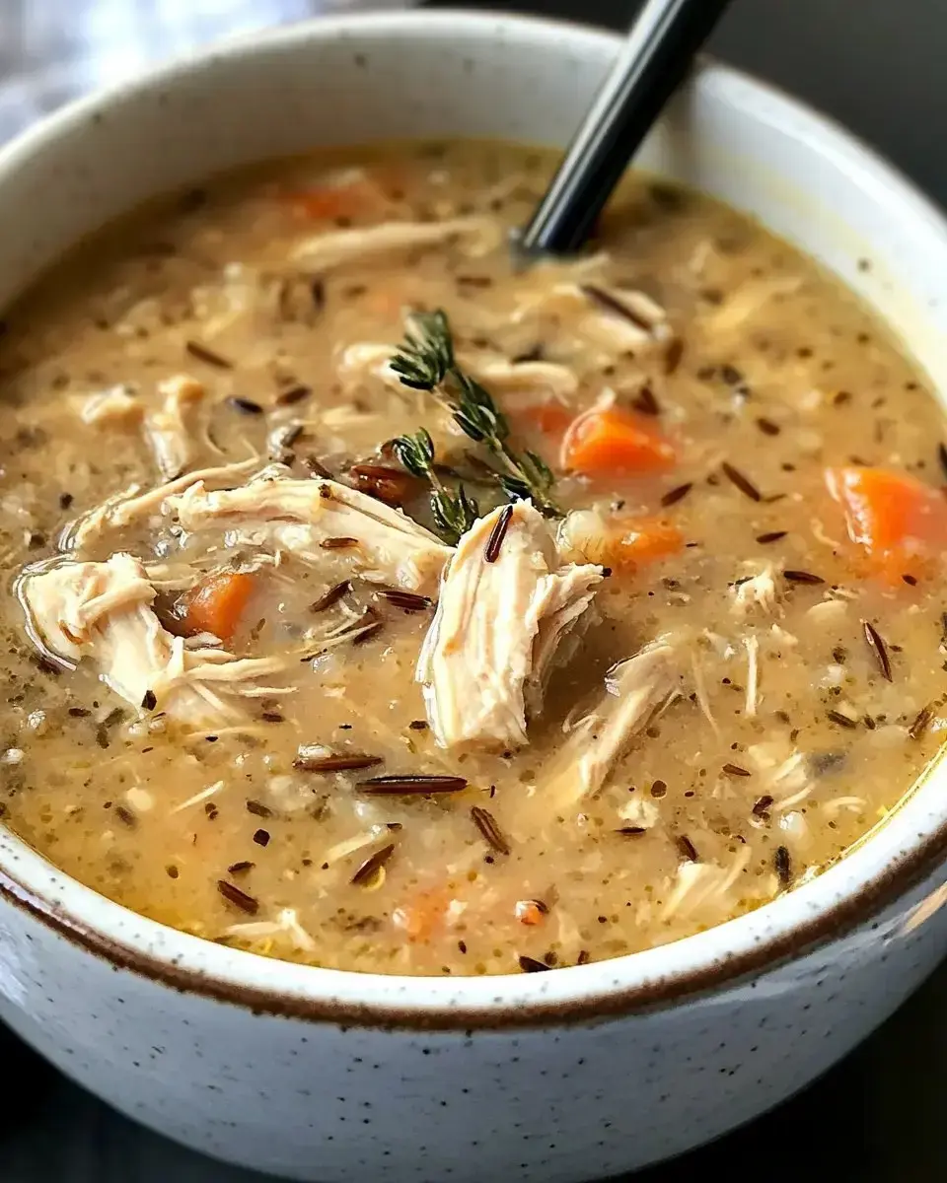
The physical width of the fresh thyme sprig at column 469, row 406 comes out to 1.5 cm.
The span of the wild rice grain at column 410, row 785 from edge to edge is 0.2 cm.
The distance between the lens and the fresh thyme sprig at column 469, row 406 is 31.0 cm.
